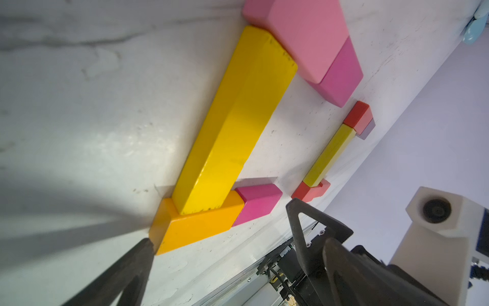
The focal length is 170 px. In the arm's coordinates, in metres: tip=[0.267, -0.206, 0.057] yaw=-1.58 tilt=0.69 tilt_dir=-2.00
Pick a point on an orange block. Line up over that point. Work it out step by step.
Orange block: at (201, 225)
Spot straight below the gripper: (215, 211)
Gap right in the image: about -0.011 m
Gap up in the image: about -0.004 m
Image right, in the arm's axes = (cos(yaw), sin(yaw)) = (cos(-1.58), sin(-1.58)) = (-0.009, -1.000)
Image up, in the arm's axes = (-sin(yaw), cos(yaw)) = (1.000, -0.009)
Move = gap right * image right + gap up * image up = -0.011 * (-0.009, -1.000) + (-0.004) * (1.000, -0.009) = (-0.004, 0.011) m
Goal = tip + move = (0.267, -0.206) + (-0.004, 0.011) = (0.263, -0.195) m
Distance to move = sqrt((-0.004)^2 + 0.011^2) = 0.012 m
Already lined up (within 0.02 m)? 0.012 < 0.02, so yes
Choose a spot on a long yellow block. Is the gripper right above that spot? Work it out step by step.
Long yellow block: at (232, 119)
Spot straight below the gripper: (215, 211)
Gap right in the image: about 0.014 m
Gap up in the image: about 0.060 m
Image right, in the arm's axes = (cos(yaw), sin(yaw)) = (cos(-1.58), sin(-1.58)) = (-0.009, -1.000)
Image up, in the arm's axes = (-sin(yaw), cos(yaw)) = (1.000, -0.009)
Move = gap right * image right + gap up * image up = 0.014 * (-0.009, -1.000) + 0.060 * (1.000, -0.009) = (0.060, -0.015) m
Goal = tip + move = (0.267, -0.206) + (0.060, -0.015) = (0.327, -0.221) m
Distance to move = sqrt(0.060^2 + (-0.015)^2) = 0.062 m
Lined up (within 0.02 m)? 0.062 >= 0.02, so no
